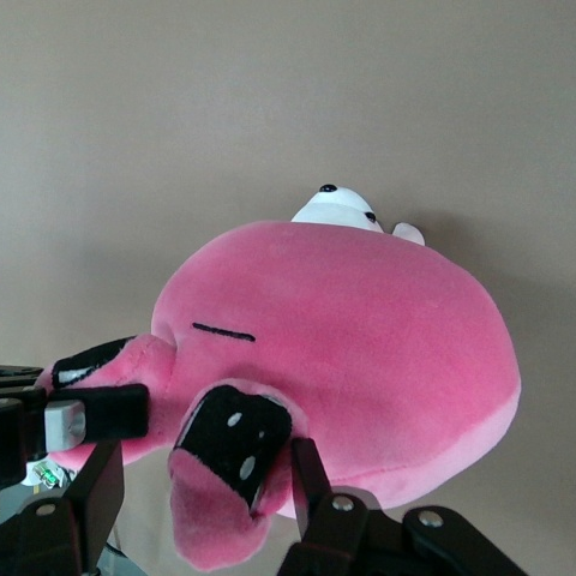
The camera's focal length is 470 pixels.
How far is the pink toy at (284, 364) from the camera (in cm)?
21.7
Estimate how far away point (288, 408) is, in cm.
18.2
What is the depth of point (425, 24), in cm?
44.7
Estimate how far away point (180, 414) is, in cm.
20.4
